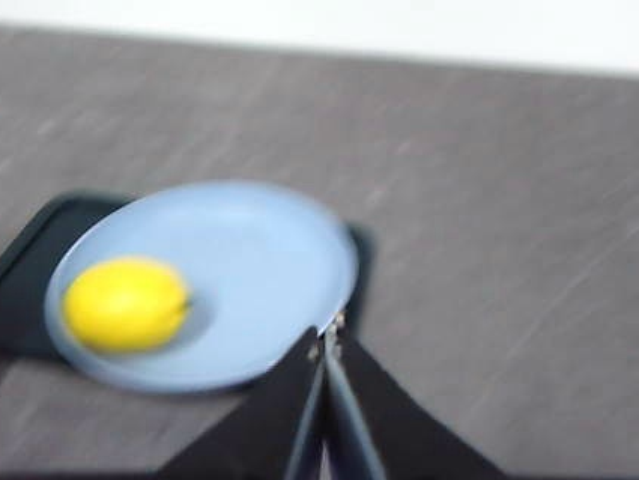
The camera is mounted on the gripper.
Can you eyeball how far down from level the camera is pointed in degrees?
40
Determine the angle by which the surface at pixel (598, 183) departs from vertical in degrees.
90
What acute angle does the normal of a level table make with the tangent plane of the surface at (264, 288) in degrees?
87
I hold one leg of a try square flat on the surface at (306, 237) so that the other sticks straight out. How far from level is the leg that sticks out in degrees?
55
